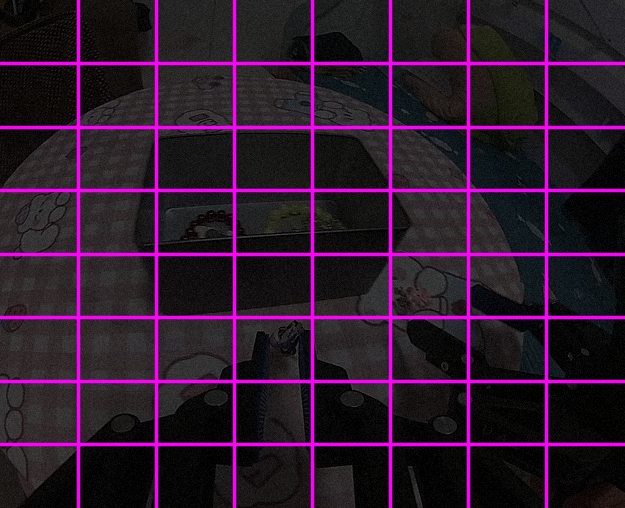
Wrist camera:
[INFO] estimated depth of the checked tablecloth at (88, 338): 14.6 cm
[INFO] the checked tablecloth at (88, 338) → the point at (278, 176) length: 17.9 cm
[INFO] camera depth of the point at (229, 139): 18.9 cm
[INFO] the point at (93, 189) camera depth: 22.1 cm
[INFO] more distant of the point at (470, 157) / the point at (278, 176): the point at (470, 157)
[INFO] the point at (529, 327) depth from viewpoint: 16.5 cm
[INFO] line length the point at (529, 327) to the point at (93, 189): 37.0 cm
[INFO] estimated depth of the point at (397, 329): 20.0 cm
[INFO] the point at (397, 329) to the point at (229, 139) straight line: 17.2 cm
